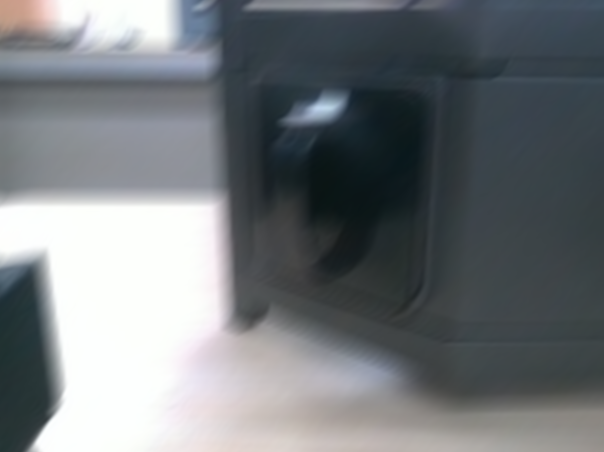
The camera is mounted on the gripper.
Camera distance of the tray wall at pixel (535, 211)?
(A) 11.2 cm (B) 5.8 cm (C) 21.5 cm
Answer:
C
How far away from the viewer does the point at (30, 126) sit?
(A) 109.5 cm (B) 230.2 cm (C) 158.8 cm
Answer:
C
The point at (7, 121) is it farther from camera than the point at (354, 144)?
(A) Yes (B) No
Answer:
A
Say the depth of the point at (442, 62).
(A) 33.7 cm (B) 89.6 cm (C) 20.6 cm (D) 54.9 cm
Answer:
C
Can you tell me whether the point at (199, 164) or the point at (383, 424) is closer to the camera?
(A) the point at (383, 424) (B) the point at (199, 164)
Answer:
A
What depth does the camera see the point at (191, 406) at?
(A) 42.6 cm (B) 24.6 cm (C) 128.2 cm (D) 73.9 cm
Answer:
B
